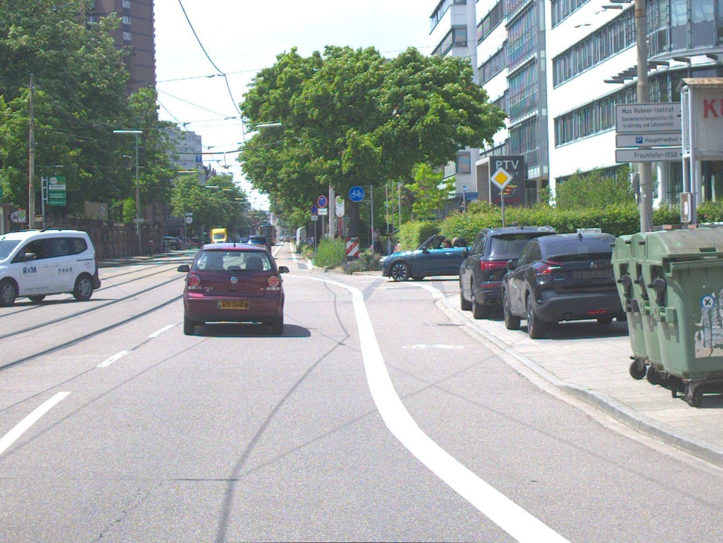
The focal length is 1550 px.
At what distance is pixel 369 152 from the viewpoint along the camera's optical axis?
5886 centimetres

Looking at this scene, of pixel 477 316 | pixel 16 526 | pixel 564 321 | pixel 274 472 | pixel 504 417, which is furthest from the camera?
pixel 477 316

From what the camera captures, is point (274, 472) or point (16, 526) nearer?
point (16, 526)

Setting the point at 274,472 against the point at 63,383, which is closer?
the point at 274,472

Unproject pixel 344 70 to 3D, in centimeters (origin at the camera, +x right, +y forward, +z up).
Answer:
(-70, 6228, 803)

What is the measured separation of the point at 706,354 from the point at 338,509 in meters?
4.92

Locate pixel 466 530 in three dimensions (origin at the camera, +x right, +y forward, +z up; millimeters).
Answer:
(559, 8237, -1363)

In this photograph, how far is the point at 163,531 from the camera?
8.23 meters

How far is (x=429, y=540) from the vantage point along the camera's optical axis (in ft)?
26.3

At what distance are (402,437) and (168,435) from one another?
185cm

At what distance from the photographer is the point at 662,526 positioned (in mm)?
8326

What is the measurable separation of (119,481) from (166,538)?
6.43 feet

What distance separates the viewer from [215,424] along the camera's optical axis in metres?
12.9

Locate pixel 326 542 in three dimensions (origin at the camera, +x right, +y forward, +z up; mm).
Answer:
(-180, 7949, -1380)

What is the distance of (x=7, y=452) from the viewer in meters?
11.2

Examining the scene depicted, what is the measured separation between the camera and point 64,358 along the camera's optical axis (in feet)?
65.3

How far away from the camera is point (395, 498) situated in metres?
9.20

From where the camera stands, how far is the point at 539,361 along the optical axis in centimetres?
1921

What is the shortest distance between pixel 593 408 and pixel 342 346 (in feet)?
27.3

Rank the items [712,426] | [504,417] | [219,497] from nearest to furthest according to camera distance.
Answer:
1. [219,497]
2. [712,426]
3. [504,417]

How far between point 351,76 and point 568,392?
150 ft

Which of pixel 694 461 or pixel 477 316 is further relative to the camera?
pixel 477 316

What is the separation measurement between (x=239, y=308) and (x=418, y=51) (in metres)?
39.8
